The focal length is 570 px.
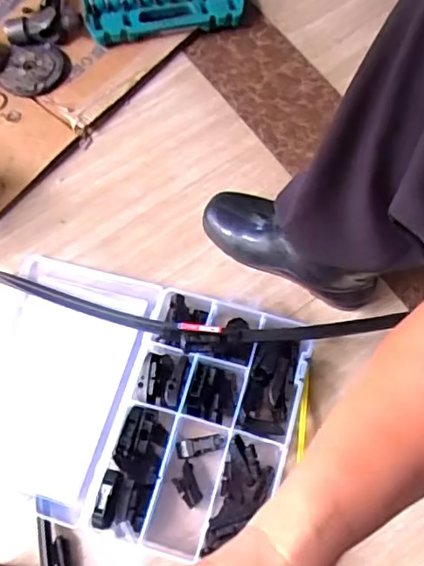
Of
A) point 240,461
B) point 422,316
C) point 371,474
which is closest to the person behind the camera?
point 371,474

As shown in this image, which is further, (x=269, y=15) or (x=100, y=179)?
(x=269, y=15)

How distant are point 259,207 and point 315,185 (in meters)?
0.261

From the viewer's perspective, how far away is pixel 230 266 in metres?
0.791

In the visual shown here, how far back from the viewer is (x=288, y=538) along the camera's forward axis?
0.869 ft

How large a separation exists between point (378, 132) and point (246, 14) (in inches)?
22.83

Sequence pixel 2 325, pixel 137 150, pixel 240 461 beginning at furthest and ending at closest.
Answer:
pixel 137 150
pixel 2 325
pixel 240 461

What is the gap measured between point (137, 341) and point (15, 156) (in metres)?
0.351

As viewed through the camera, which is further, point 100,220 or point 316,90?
point 316,90

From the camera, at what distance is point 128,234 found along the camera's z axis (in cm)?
80.8

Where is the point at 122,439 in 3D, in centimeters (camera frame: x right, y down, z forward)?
(-10.4, 18.2, 66.6)

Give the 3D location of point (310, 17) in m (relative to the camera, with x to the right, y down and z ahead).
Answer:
(0.166, -0.445, 0.971)

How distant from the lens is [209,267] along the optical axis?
79.5 cm

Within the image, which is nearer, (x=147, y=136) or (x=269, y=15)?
(x=147, y=136)

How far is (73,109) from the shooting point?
2.812ft

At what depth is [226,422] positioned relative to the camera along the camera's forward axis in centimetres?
70.8

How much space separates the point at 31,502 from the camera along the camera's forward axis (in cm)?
68.7

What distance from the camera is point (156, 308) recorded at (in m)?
0.749

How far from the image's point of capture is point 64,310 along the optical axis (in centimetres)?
73.0

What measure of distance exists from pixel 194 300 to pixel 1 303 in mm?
261

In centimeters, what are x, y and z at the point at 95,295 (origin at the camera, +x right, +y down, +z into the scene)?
(-15.6, 1.7, 77.3)

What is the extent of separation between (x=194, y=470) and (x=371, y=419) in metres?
0.421

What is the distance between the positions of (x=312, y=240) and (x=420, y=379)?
263mm
